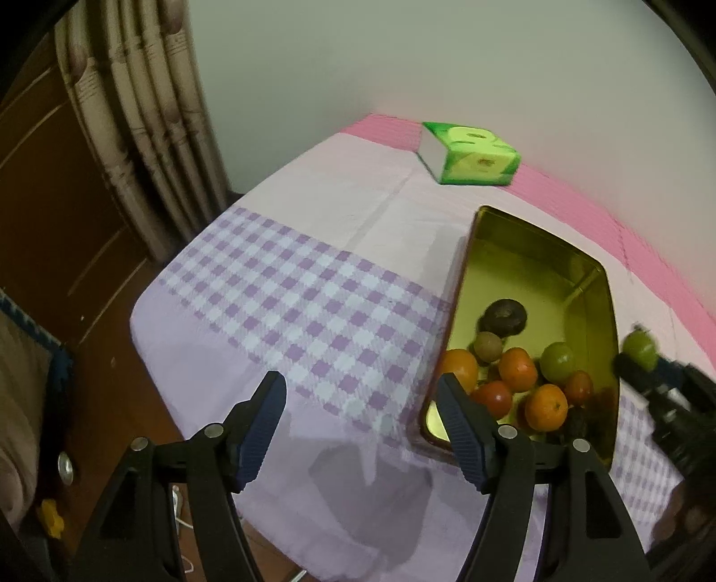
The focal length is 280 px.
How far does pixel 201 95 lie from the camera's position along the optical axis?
628 mm

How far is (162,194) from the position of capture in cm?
70.9

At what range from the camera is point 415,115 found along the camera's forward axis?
461mm

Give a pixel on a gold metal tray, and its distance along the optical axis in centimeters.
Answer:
[537,264], 27.2 centimeters

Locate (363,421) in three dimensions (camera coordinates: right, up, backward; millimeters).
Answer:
(3, -86, -188)

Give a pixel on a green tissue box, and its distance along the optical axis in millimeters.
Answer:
(470, 155), 307 millimeters

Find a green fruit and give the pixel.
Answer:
(557,361)

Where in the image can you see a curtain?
(134, 126)

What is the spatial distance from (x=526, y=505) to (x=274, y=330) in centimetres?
21.4

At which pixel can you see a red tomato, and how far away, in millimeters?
(493,397), 173 millimeters

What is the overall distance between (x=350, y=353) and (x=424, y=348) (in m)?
0.060

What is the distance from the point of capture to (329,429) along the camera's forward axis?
18.4cm

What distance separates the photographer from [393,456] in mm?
175

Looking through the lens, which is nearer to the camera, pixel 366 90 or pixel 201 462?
pixel 201 462

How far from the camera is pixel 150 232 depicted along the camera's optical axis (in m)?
0.741

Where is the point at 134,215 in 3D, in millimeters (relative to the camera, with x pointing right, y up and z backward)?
(-741, 288, -654)

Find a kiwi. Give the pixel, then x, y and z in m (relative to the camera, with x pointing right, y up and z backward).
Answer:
(488, 346), at (0.103, -0.035, -0.201)

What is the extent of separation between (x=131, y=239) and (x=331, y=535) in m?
1.231

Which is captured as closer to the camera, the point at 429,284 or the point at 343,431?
the point at 343,431

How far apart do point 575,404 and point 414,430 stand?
14.7 cm

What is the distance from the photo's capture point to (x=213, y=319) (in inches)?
8.93

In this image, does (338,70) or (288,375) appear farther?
(338,70)

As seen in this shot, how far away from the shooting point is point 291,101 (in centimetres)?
55.9
